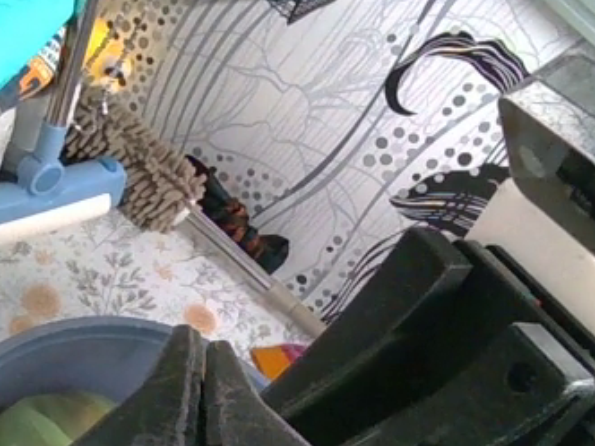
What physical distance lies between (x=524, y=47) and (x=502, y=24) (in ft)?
0.105

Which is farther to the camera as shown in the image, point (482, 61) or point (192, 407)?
point (482, 61)

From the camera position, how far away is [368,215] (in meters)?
0.903

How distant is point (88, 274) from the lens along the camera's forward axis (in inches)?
28.93

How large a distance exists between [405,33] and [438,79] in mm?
62

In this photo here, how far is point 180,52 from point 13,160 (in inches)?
12.41

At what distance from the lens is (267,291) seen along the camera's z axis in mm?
868

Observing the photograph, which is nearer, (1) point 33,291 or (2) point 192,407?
(2) point 192,407

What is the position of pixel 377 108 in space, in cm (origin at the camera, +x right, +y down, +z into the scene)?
(9.0, -13.2, 83.9)

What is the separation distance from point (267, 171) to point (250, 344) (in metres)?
0.245

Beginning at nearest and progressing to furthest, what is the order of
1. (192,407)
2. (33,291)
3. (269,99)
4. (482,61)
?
1. (192,407)
2. (33,291)
3. (482,61)
4. (269,99)

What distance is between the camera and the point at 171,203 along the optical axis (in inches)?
31.99

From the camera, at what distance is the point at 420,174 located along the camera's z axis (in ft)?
2.794

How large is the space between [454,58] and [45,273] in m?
0.491

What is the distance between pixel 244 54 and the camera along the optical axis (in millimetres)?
878

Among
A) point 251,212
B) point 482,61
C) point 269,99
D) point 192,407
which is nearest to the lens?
point 192,407

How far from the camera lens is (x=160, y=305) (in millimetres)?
770

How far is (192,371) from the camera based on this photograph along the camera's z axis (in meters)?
0.115

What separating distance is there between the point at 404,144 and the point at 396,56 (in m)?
0.102

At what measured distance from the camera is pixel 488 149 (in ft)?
2.642

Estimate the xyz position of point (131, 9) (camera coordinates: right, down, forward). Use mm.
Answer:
(-220, -282, 918)

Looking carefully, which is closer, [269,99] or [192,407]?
[192,407]

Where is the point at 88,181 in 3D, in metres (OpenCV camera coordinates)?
(-0.225, -0.045, 0.732)
